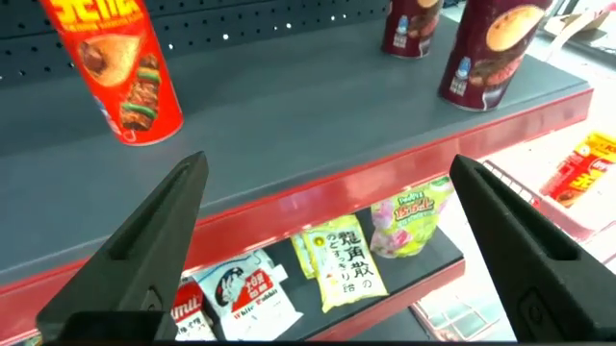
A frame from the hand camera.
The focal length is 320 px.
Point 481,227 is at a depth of 10.8 centimeters.
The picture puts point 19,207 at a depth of 25.5 centimeters.
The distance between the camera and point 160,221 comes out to 9.3 centimeters.
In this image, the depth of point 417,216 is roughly 61.6 centimeters.
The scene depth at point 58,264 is 21.6 centimeters.
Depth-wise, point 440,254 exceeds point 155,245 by 59.4 centimeters.
